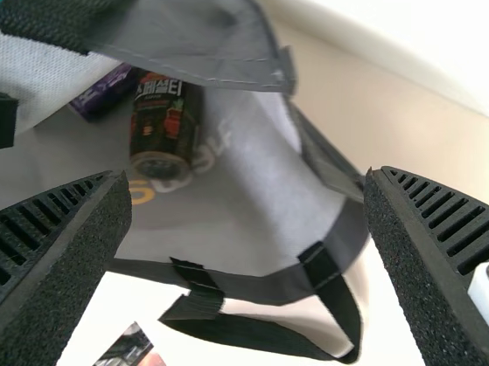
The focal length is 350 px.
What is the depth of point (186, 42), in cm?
14.3
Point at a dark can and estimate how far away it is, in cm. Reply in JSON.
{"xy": [167, 104], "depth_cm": 36.1}
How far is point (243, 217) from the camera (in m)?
0.343
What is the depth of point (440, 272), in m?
0.068
